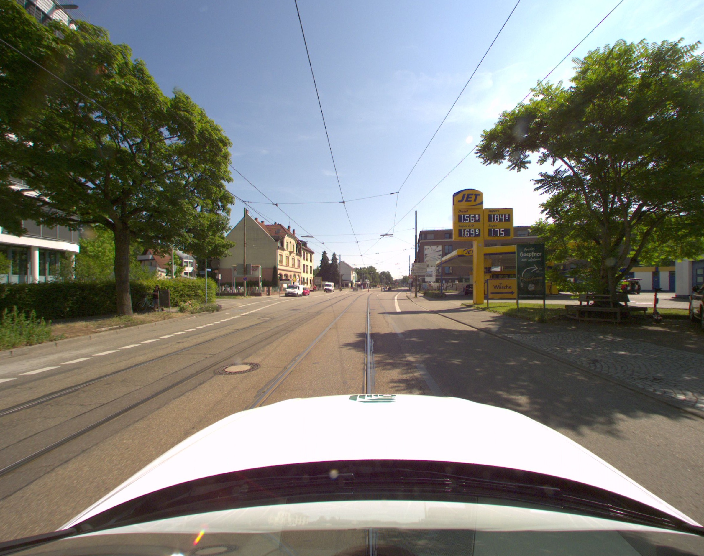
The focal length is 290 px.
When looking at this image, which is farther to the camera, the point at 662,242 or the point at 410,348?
the point at 662,242

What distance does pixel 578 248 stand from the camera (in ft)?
48.0

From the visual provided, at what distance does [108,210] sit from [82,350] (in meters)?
6.14

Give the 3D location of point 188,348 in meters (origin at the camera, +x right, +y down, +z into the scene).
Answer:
(-3.93, 1.70, 7.11)

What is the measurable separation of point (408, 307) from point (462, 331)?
10986 millimetres

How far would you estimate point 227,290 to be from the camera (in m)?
43.7

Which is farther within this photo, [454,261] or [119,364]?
[454,261]

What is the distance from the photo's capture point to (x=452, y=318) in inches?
517

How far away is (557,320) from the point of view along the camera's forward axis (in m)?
10.3

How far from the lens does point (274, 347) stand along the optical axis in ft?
23.0

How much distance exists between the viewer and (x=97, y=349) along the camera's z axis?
7393 mm

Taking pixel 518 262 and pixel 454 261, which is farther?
pixel 454 261

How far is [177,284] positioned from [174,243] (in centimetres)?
722

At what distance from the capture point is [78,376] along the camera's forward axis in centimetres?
507

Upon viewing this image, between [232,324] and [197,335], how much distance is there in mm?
2562

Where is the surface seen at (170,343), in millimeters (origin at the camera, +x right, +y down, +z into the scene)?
(-4782, 1717, 7846)

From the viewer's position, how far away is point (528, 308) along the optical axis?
550 inches

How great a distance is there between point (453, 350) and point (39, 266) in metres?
26.7

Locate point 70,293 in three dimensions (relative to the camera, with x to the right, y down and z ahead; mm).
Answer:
(-12605, 695, 13617)

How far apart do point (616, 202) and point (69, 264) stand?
3014 centimetres

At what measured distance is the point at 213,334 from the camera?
30.4 ft

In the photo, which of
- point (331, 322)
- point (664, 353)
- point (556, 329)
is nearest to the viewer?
point (664, 353)

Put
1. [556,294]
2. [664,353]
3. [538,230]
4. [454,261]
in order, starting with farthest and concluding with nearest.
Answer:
[454,261] → [556,294] → [538,230] → [664,353]
